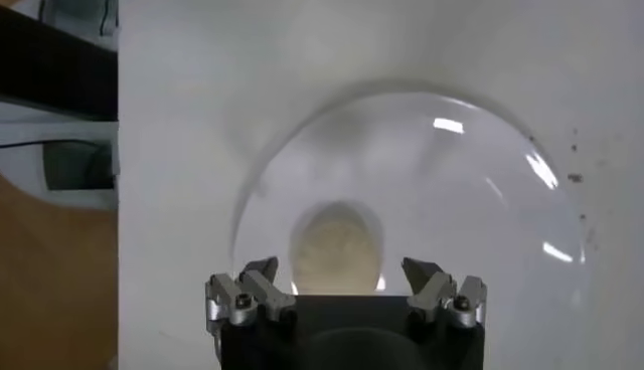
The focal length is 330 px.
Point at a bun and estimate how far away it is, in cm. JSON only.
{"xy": [336, 249], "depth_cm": 30.5}
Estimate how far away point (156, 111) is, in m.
0.314
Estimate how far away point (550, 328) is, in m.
0.310
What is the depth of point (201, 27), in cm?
31.8
